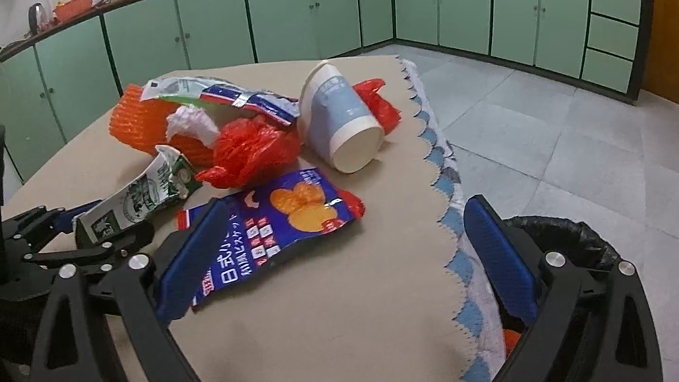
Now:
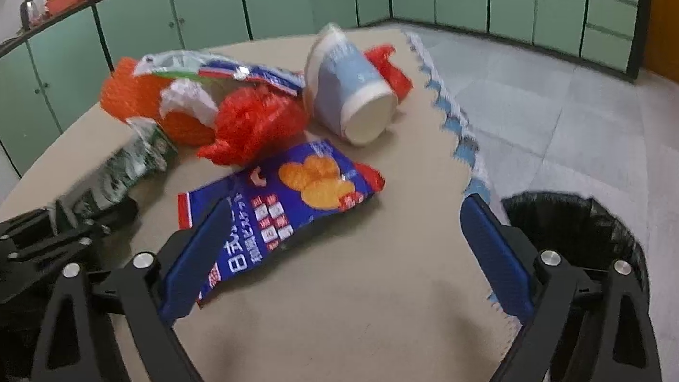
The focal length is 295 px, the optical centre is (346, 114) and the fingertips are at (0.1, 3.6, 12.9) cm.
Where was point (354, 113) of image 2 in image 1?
[341, 145]
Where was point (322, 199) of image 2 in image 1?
[307, 223]
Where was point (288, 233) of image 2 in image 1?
[275, 251]
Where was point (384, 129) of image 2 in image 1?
[371, 158]
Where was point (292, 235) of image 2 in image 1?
[279, 254]
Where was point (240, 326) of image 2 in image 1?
[230, 332]
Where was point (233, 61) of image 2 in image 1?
[234, 88]
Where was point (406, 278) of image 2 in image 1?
[382, 297]
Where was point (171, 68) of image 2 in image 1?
[177, 93]
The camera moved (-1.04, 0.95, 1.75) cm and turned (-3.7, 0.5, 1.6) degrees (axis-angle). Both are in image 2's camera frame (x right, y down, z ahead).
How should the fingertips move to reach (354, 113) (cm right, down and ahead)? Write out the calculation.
Same point in image 1: (341, 145)
Lens distortion: small
With the camera's turn undone = (341, 145) rotated by (3.7, -0.5, -1.6) degrees = (339, 126)
Shift in x = 339 − 354 = -15 px
Pixels from centre = 339 − 346 = -7 px
Depth = (focal length × move right − pixels from centre × move ahead) ÷ shift = (295 × (-1.04) − (-7) × 1.75) ÷ (-15) = (-306.8 − (-12.25)) ÷ (-15) = -294.55 ÷ (-15) = 19.6 cm
Right of the camera = (x − centre x) × depth ÷ focal length = (354 − 346) × 19.6 ÷ 295 = 0.5 cm
Down from the camera = (y − centre y) × depth ÷ focal length = (113 − 114) × 19.6 ÷ 295 = -0.1 cm
From the fingertips = (right, down, depth) − fingertips = (0.5, -0.1, 19.6) − (0.1, 3.6, 12.9) = (0.4, -3.7, 6.7) cm
If I closed now, would that point be between the fingertips? no
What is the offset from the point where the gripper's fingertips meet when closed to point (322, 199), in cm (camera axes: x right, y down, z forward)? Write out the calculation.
Same point in image 1: (307, 223)
Lens distortion: too large to triangulate
Depth by eye ≈ 16.4 cm
Right of the camera ≈ -1.3 cm
Down from the camera ≈ 4.9 cm
From the fingertips = (right, down, depth) − fingertips = (-1.3, 4.9, 16.4) − (0.1, 3.6, 12.9) = (-1.4, 1.3, 3.5) cm
If I closed now, would that point be between the fingertips? no
